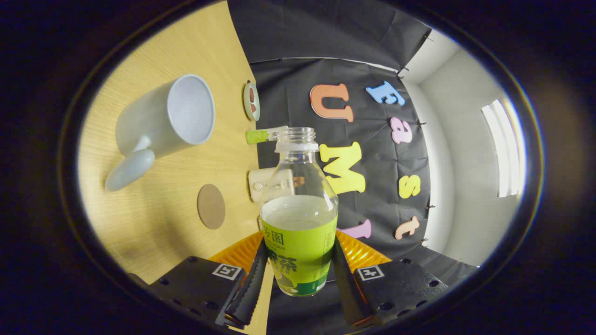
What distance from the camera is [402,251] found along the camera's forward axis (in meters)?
0.818

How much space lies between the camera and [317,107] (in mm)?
837

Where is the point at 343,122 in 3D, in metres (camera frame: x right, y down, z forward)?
(0.260, -0.347, 0.869)

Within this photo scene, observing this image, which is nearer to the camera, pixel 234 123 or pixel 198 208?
pixel 198 208

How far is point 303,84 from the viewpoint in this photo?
813mm

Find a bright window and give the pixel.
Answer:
[505,144]

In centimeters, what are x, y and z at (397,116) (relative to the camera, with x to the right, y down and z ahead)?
(75.1, -48.9, 93.3)

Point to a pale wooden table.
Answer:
(153,223)

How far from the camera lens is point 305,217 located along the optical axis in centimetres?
9.1

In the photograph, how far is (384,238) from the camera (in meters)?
0.852

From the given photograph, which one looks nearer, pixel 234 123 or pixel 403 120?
pixel 234 123

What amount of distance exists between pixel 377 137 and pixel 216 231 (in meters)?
1.039

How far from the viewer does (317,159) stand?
849 millimetres

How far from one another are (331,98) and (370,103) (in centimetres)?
31.0

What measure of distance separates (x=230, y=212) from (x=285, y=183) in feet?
1.296

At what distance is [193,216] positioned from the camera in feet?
0.724

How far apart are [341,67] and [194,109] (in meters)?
1.161

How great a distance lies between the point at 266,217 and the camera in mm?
98
